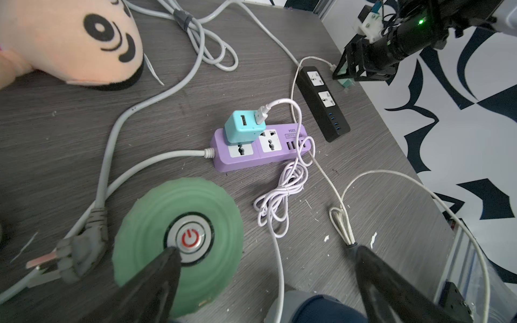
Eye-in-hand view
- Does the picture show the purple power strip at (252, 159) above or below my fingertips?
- above
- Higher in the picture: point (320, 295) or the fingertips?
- the fingertips
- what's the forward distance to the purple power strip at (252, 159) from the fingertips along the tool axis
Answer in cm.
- 15.6 centimeters
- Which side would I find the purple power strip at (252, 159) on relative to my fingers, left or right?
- left
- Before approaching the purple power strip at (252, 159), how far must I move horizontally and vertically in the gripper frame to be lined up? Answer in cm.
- left 1.5 centimeters and down 2.8 centimeters
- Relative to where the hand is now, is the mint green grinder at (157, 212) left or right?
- left
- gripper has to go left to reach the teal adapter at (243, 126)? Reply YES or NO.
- YES
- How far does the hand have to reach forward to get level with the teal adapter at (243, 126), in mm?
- 134 millimeters
